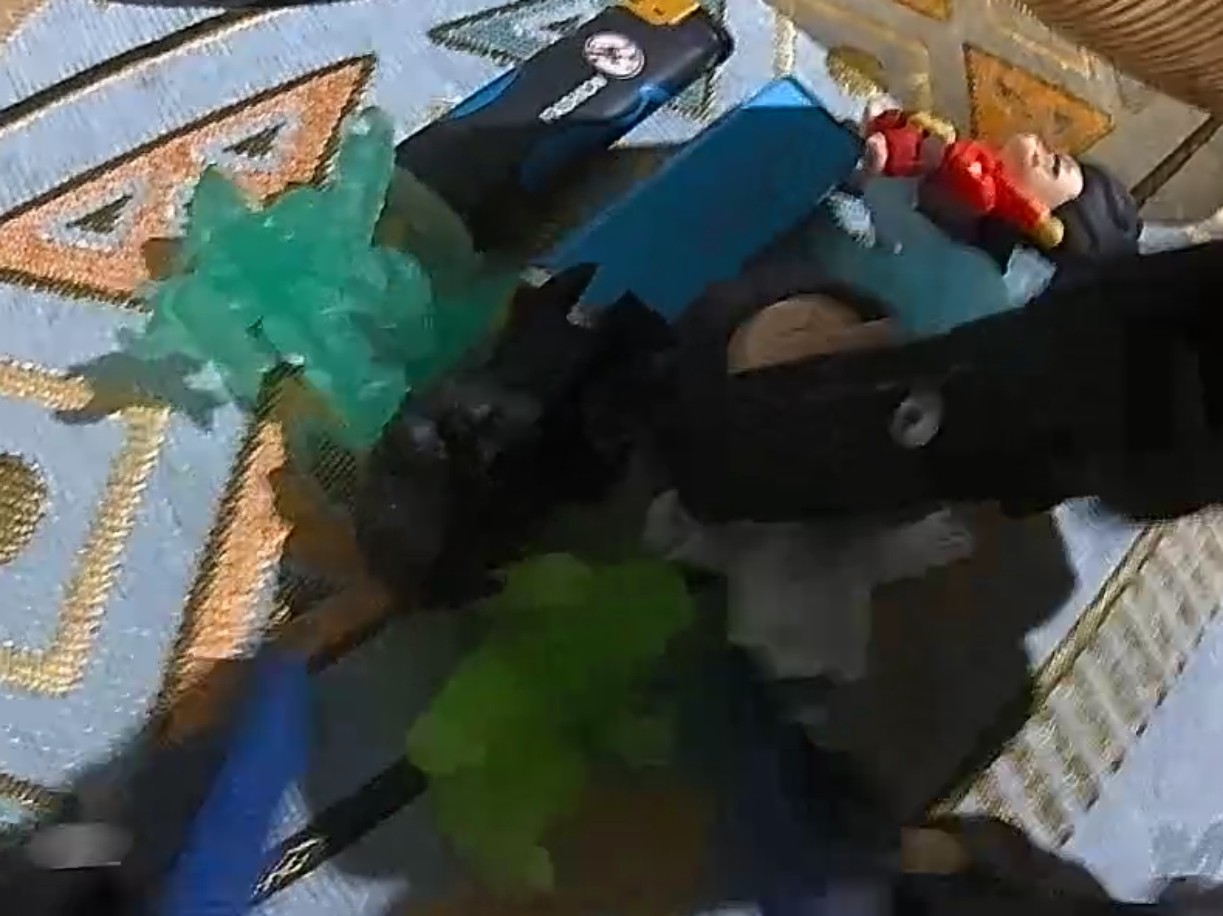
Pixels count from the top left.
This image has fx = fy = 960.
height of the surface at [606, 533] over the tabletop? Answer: 0.0 centimetres.
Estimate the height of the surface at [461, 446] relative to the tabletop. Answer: 2.6 centimetres.
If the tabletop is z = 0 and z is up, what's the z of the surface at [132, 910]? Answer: 5.0 centimetres.
